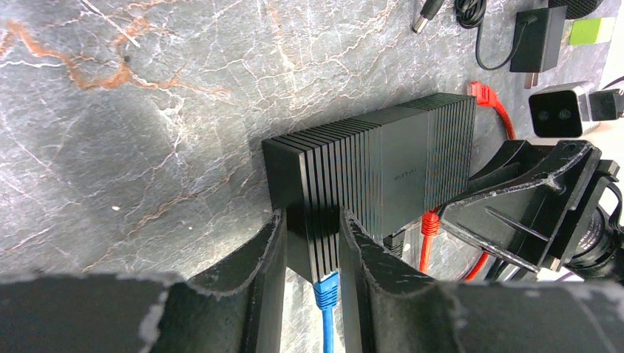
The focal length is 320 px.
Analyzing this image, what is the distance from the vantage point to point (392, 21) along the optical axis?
0.575 ft

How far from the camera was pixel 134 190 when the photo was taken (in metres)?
0.118

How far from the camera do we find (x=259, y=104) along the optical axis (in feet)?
0.458

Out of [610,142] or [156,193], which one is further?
[610,142]

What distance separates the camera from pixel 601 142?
0.852 feet

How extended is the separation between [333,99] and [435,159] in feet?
0.243

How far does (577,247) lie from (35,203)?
331mm

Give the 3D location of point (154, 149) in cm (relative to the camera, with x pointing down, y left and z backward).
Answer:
(-1.0, 5.8, -11.8)

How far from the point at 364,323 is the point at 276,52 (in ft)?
0.376

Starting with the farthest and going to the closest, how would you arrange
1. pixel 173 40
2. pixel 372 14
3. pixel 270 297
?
pixel 372 14 → pixel 173 40 → pixel 270 297

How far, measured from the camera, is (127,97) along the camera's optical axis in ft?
0.358

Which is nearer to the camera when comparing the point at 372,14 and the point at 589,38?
the point at 372,14

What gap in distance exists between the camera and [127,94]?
10.9 centimetres

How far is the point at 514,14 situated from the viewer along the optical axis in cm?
25.8

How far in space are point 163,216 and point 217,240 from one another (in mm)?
28

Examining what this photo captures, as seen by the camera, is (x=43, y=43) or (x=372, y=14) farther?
(x=372, y=14)

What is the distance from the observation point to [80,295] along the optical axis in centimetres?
3.3

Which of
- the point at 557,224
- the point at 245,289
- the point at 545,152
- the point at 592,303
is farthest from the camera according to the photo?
the point at 545,152

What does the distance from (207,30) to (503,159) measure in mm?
253

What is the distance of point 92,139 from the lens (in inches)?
4.18

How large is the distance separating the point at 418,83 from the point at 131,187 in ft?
0.563

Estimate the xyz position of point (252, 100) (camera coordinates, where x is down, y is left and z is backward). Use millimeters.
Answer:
(-32, 25, -137)

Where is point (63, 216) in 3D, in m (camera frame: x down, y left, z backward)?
(0.013, 0.083, -0.107)
